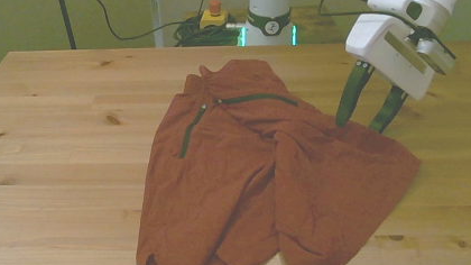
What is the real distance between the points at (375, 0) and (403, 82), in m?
0.14
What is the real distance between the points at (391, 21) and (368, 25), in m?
0.03
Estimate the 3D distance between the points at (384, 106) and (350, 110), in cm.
9.9
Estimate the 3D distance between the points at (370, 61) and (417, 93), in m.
0.14
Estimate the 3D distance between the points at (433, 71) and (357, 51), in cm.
18.1
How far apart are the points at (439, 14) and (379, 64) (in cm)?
11.3
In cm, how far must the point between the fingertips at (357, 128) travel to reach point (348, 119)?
4.6
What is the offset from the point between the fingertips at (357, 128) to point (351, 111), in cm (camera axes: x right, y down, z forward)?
-2.1, -2.9, -3.6
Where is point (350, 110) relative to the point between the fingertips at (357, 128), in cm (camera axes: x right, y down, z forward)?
-2.3, -3.1, -3.8
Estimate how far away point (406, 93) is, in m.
0.70
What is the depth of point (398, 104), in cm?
70.3
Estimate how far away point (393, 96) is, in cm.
70.5
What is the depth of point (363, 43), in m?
0.61
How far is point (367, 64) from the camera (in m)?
0.64
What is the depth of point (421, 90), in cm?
71.1
